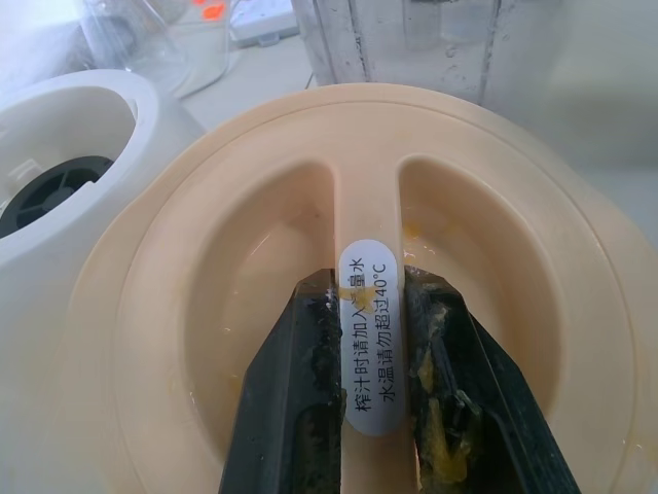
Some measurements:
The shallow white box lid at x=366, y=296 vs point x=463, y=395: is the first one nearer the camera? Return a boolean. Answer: No shallow white box lid visible.
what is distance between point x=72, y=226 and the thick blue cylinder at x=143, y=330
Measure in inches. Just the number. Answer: Not in frame.
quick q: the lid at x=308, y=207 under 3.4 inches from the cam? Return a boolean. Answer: False
